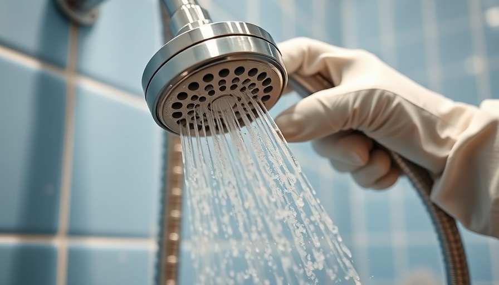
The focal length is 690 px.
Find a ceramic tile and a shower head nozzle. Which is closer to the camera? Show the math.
Ceramic tile: at (115, 168), depth ~ 60.9 cm
Shower head nozzle: at (211, 70), depth ~ 43.4 cm
Compare the depths: 43.4 < 60.9
Answer: shower head nozzle
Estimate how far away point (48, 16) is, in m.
0.573
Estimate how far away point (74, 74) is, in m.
0.588
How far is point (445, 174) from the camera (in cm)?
56.2
